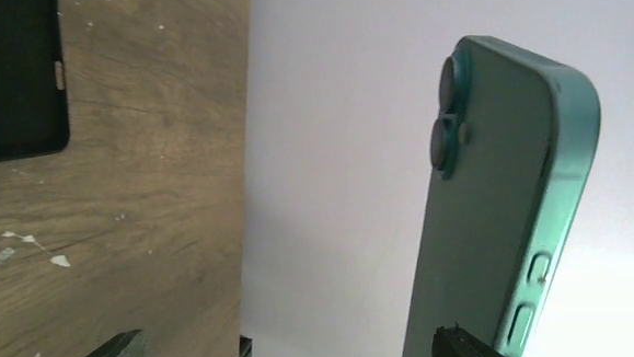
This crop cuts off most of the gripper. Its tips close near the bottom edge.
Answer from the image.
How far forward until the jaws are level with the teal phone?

Approx. 11 millimetres

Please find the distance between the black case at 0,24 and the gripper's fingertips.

Approx. 278 millimetres

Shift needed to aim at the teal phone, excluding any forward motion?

Right: 45 millimetres, up: 48 millimetres

